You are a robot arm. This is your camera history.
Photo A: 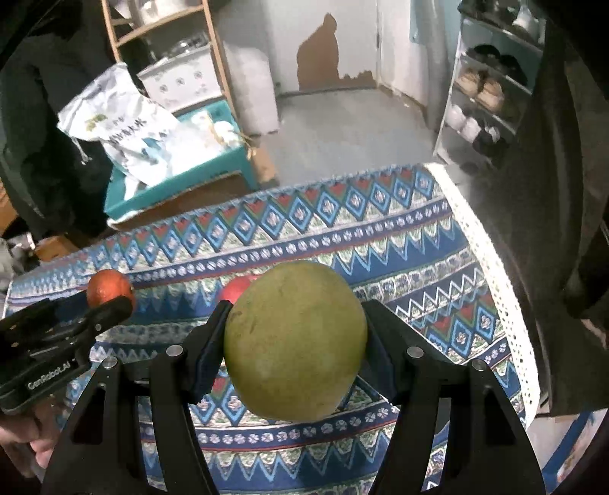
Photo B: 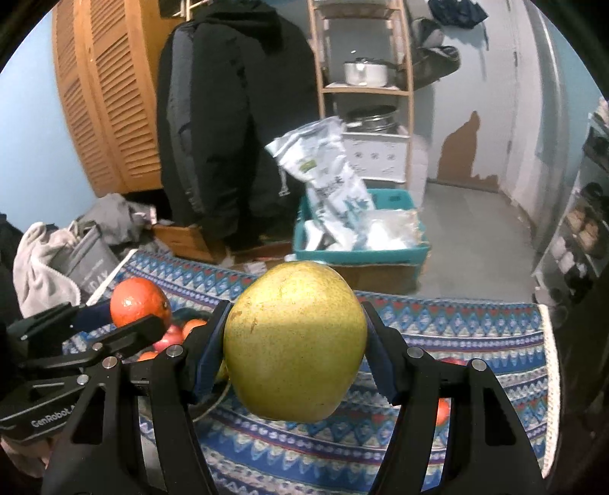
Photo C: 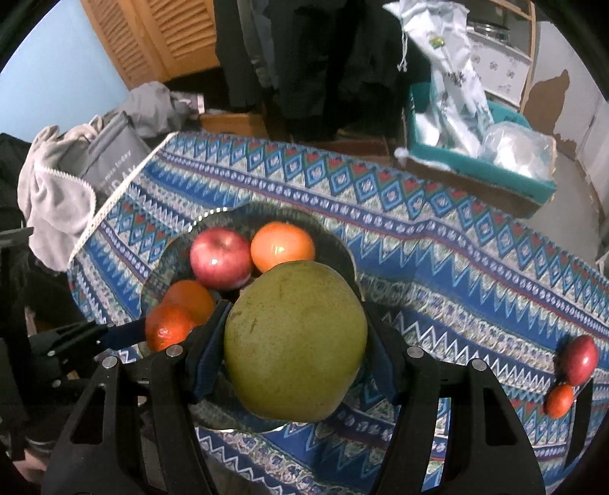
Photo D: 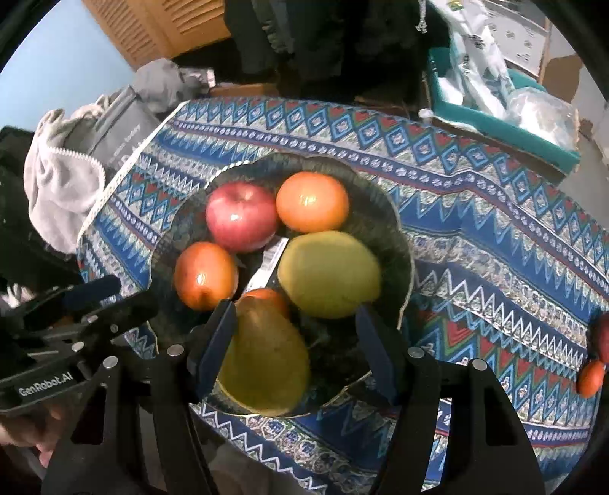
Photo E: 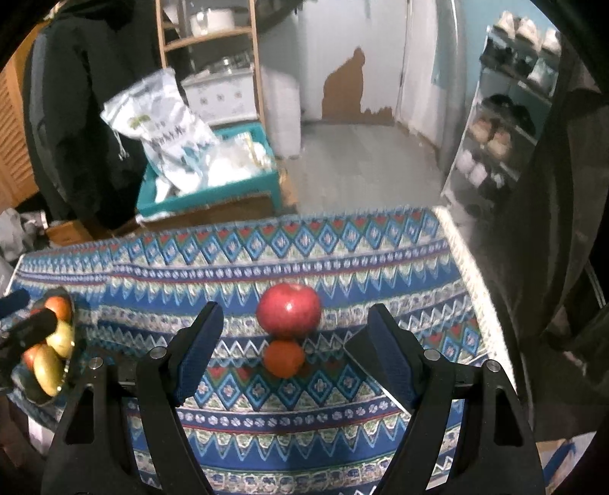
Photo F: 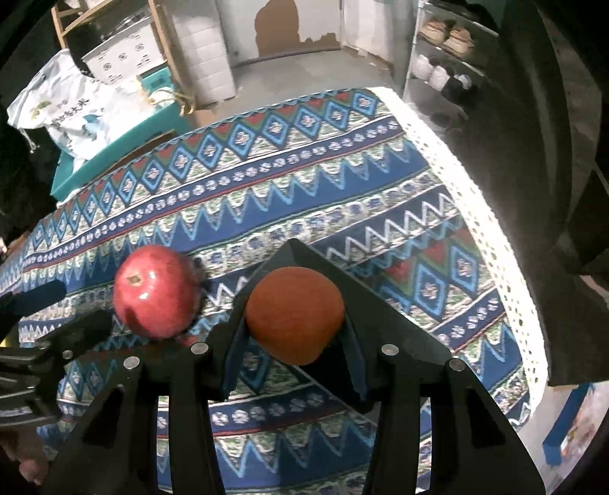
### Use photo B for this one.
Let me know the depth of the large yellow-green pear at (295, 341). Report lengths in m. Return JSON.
{"answer_m": 0.076}

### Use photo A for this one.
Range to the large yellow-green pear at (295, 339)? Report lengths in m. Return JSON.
{"answer_m": 0.075}

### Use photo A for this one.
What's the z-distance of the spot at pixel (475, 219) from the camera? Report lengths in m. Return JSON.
{"answer_m": 0.243}

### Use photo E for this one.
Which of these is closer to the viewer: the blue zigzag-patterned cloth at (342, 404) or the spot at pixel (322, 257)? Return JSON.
{"answer": "blue zigzag-patterned cloth at (342, 404)"}

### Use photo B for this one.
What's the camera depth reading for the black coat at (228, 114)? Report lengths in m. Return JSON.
{"answer_m": 0.521}

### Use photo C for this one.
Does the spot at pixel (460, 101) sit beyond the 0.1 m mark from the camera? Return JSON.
{"answer": true}

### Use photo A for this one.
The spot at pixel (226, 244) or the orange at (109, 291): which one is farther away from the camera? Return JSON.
{"answer": "spot at pixel (226, 244)"}

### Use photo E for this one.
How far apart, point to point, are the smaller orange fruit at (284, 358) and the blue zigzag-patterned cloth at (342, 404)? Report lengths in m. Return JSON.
{"answer_m": 0.092}

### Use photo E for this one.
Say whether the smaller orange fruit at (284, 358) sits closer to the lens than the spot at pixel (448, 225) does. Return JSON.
{"answer": true}

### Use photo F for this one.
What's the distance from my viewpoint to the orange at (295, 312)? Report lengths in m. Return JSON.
{"answer_m": 0.089}

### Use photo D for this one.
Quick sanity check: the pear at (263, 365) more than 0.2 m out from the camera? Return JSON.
{"answer": false}

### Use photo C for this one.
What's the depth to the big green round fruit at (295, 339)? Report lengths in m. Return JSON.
{"answer_m": 0.076}

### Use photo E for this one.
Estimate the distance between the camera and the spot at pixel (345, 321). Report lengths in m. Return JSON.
{"answer_m": 0.290}

